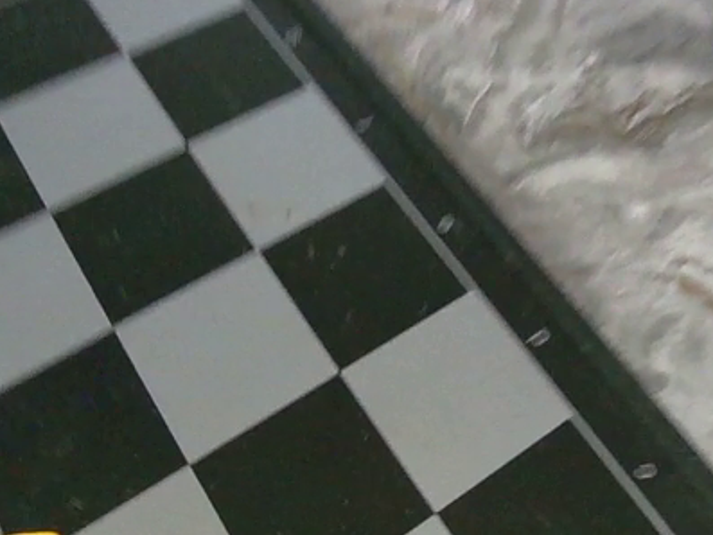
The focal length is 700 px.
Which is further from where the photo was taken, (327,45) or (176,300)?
(327,45)

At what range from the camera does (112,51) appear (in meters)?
0.22

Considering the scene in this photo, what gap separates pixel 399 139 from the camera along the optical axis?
0.655ft

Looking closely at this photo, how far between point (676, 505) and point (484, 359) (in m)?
0.06

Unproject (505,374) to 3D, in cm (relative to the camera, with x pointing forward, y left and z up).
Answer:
(16.6, -3.6, -2.6)

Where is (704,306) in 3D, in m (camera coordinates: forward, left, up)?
(0.219, -0.113, -0.012)

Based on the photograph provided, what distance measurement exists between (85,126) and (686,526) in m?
0.19

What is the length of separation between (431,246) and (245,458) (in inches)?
2.77

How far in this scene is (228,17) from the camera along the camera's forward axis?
0.729ft

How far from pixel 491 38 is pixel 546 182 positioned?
69 mm

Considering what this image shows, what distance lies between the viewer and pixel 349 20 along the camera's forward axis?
27.8 centimetres

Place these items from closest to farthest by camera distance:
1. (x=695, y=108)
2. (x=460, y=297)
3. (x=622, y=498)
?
(x=622, y=498), (x=460, y=297), (x=695, y=108)

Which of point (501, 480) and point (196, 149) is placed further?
point (196, 149)

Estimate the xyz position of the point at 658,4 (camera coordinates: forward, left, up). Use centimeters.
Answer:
(28.4, -12.4, 10.9)

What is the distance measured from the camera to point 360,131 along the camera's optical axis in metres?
0.20

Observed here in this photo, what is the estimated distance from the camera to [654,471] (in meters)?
0.15

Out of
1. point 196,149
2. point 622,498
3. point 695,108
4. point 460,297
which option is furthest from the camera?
point 695,108

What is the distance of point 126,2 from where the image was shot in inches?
8.86

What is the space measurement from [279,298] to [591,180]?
0.13 m

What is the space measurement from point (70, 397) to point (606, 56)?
0.22 metres

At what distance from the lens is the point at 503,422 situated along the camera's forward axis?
161mm

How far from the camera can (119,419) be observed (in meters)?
0.16
